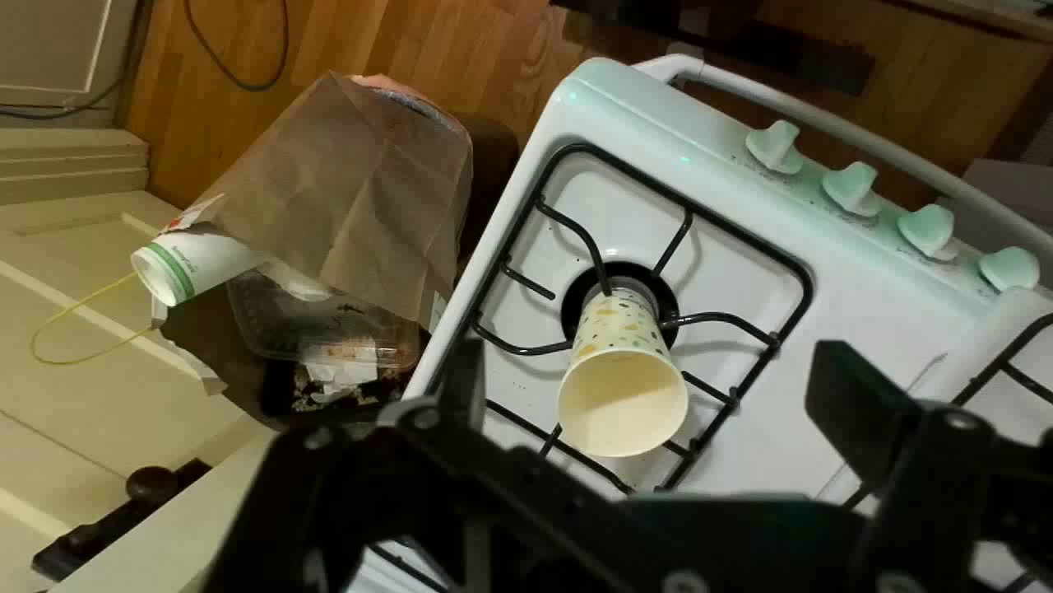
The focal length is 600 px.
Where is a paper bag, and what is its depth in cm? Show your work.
Position in the image: (341, 194)
Edge pixels: (259, 138), (459, 229)
Apparent size = √((459 − 259)² + (229 − 138)²) = 220 px
Physical size ≈ 23.4 cm
Distance = focal length × physical size ÷ apparent size = 600 × 23.4 ÷ 220 = 63.8 cm
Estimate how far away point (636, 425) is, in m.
0.420
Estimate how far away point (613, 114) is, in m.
0.448
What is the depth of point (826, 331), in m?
0.464
